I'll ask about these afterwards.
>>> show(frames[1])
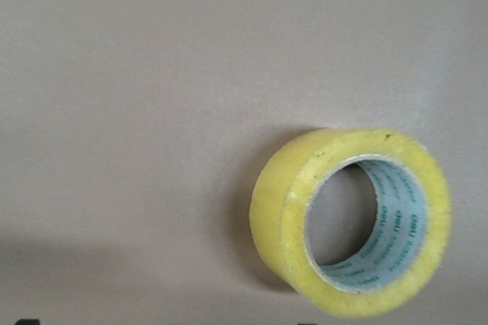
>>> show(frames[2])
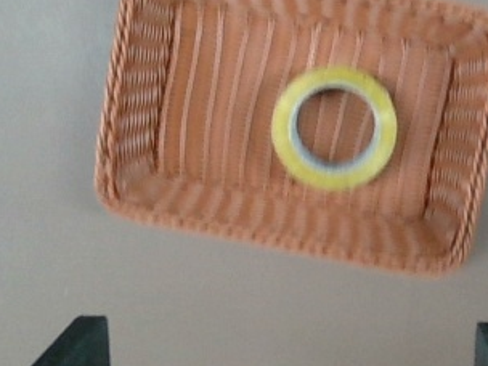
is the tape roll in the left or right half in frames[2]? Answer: right
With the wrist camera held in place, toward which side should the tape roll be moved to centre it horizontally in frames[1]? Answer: left
